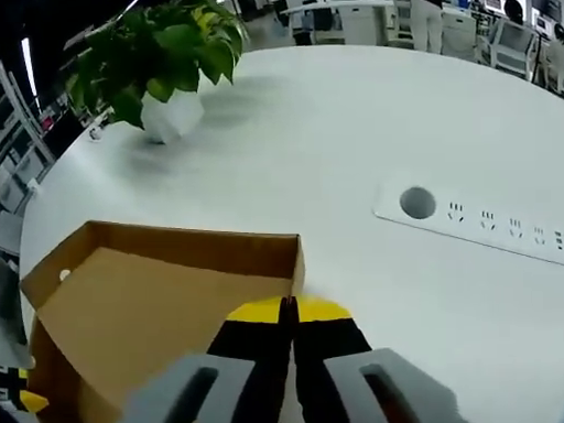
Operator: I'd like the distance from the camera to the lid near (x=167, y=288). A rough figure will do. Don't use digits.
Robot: Nineteen centimetres
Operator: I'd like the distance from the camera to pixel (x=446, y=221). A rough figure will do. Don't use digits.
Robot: Nineteen centimetres
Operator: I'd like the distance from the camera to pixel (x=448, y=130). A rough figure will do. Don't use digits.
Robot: Twenty-six centimetres
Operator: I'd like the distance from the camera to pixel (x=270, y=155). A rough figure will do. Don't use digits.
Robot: Thirty-two centimetres
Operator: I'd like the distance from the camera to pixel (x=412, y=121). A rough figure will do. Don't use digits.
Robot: Twenty-nine centimetres
